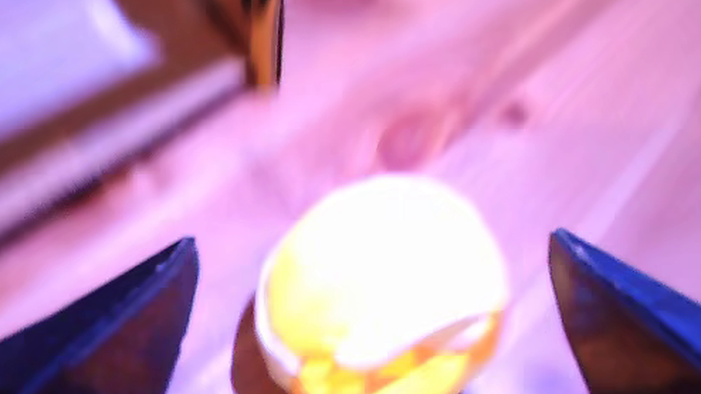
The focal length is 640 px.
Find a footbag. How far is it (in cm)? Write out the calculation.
Pixel: (381, 299)
Edge pixels: (300, 220), (465, 384)
Size in the image = sqrt((465 - 300)^2 + (384 - 220)^2) = 233 px
Physical size: about 5.2 cm
Depth = focal length * physical size / size in the image = 640 * 5.2 / 233 = 14.3 cm
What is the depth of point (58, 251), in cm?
17.3
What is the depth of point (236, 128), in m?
0.206
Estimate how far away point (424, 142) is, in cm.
21.2
